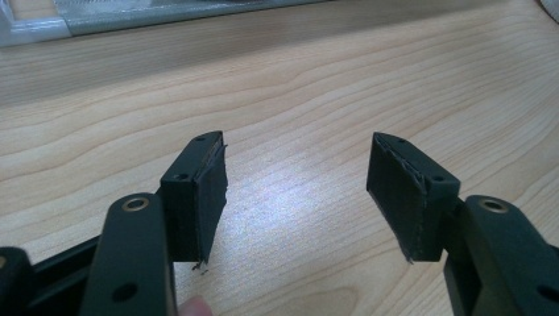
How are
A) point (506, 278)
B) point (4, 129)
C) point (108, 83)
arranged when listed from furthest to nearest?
1. point (108, 83)
2. point (4, 129)
3. point (506, 278)

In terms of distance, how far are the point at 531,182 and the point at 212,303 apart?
21.1 centimetres

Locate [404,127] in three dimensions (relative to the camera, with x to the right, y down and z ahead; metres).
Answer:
(0.083, -0.021, 0.190)

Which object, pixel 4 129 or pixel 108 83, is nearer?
pixel 4 129

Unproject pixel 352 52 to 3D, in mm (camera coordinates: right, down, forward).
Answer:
(57, -83, 222)

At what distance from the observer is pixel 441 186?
75mm

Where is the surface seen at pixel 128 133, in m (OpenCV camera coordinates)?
(-0.077, -0.013, 0.145)

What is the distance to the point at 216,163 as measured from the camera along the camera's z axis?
9.3 cm

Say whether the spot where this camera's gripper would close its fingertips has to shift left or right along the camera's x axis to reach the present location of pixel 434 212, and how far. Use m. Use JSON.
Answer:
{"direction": "right", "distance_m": 0.037}

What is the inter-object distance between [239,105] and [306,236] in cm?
8.4

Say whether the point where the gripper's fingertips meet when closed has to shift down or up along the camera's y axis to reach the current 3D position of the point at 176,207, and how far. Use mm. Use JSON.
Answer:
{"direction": "down", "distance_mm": 18}

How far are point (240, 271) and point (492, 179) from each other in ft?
0.55

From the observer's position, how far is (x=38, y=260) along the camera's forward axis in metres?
0.11

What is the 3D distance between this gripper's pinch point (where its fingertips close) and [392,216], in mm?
43

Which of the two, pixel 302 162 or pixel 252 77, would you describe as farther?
pixel 252 77

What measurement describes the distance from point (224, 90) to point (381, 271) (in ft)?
0.43

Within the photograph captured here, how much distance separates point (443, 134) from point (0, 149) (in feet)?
0.81

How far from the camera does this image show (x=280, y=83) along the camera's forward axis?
0.613 ft

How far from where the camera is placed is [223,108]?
0.545ft

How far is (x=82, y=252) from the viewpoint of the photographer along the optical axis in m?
0.07

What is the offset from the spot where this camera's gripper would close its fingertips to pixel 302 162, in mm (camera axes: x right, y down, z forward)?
(8, 7, 50)

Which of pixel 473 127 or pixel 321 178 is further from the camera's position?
pixel 473 127

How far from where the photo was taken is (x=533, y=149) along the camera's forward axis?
0.675 feet

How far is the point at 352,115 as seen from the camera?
7.31 inches

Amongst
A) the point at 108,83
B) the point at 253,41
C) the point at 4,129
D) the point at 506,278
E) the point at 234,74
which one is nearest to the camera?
the point at 506,278

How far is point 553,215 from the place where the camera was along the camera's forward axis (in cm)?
17.6
